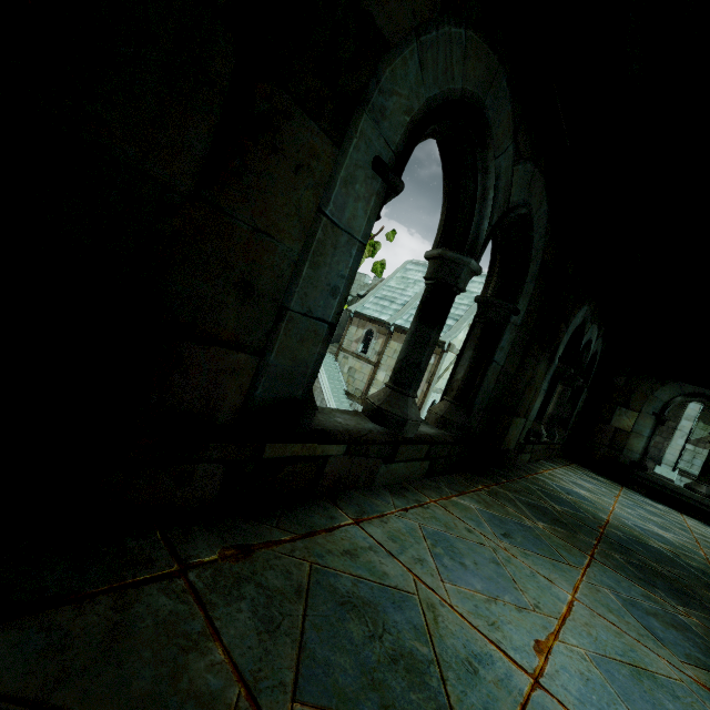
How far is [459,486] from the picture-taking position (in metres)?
2.95

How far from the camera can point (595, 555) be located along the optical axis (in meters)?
2.59

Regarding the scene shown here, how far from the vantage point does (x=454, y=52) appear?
5.08 ft

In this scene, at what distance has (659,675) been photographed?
149 cm

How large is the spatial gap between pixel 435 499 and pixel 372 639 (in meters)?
1.44

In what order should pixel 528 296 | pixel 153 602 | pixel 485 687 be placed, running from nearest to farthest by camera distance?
1. pixel 153 602
2. pixel 485 687
3. pixel 528 296

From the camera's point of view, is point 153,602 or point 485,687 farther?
point 485,687

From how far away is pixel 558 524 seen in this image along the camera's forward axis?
9.76 ft

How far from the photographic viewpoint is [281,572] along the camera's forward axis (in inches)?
48.5

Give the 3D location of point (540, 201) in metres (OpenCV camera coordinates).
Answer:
(1.40, -1.16, 2.68)

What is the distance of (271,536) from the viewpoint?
1404 millimetres

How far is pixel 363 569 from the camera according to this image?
55.9 inches

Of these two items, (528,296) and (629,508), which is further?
(629,508)

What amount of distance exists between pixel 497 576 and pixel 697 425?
23.2m

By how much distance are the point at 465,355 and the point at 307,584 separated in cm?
230

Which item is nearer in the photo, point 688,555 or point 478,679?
point 478,679

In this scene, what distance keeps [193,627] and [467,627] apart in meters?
0.98

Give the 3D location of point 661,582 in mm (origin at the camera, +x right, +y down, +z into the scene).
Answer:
(2204, 1638, 2551)

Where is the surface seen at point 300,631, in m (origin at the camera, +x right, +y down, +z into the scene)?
(-0.16, 0.81, 1.03)

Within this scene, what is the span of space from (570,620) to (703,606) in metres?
1.68

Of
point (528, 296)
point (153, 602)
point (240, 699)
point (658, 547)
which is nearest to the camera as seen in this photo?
point (240, 699)

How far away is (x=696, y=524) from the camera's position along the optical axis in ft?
18.9

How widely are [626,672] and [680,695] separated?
0.23 metres
